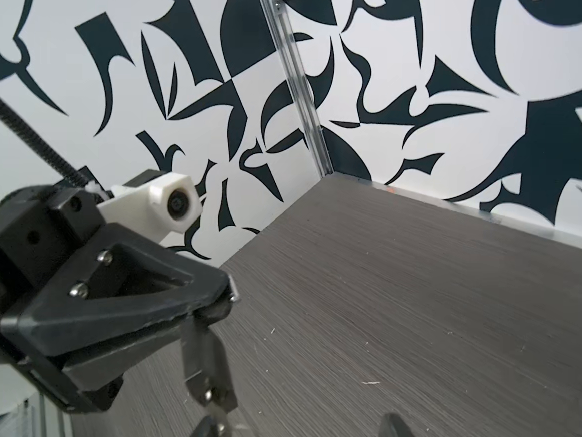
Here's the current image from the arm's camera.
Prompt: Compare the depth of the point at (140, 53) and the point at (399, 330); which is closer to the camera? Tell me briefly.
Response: the point at (399, 330)

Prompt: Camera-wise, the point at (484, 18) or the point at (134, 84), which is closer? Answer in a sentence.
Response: The point at (484, 18) is in front.

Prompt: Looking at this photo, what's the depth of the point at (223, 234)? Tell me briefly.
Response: Approximately 82.2 centimetres.

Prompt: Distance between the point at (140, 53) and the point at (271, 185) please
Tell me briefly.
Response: Just about 38.0 centimetres.

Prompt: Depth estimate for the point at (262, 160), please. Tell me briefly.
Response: About 83.5 centimetres.

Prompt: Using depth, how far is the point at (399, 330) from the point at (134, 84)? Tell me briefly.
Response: About 60.3 centimetres apart.

